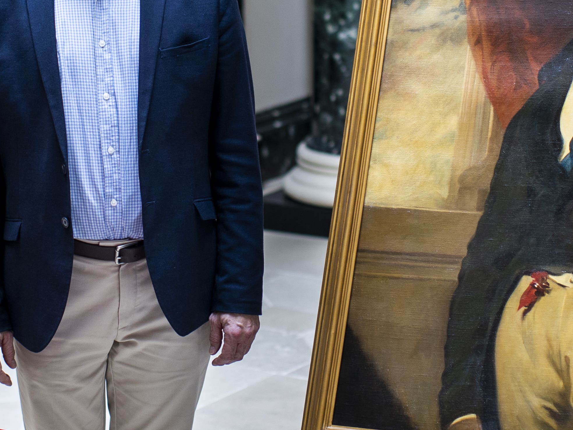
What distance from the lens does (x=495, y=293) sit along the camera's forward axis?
2.70 meters

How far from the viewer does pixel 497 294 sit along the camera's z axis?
2.70m

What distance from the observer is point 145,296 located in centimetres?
308

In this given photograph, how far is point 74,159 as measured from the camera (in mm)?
2997

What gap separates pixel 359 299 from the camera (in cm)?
276

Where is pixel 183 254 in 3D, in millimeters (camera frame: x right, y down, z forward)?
(-191, 72, 3038)

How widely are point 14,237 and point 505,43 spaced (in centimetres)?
97

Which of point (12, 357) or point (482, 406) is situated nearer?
point (482, 406)

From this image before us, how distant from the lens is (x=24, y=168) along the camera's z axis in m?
2.99

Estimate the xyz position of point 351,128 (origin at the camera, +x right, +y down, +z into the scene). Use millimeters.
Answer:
(113, -150, 2842)

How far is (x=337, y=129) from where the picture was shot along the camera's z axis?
7257 mm

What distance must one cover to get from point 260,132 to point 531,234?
528 centimetres

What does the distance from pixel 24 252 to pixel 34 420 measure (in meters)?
0.36

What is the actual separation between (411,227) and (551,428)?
41cm

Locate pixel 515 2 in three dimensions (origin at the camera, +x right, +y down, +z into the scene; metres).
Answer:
(0.39, -0.36, 2.78)

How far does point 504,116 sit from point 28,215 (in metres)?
0.90

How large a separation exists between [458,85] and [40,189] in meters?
0.79

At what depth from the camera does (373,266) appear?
277 centimetres

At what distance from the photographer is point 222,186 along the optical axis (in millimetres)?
3113
